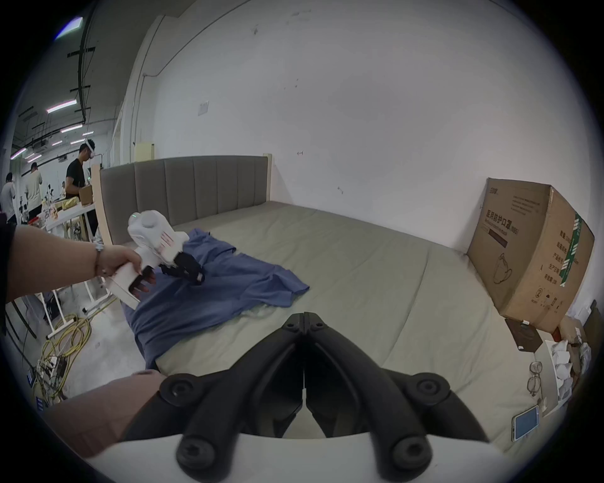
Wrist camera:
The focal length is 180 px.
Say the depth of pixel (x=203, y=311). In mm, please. 349mm
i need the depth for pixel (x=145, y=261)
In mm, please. 284mm
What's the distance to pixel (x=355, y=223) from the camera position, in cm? 103.5cm
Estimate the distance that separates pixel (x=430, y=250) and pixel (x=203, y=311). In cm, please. 101.0cm
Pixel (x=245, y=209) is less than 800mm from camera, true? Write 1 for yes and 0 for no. 0
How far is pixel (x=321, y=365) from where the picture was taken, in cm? 7.2cm
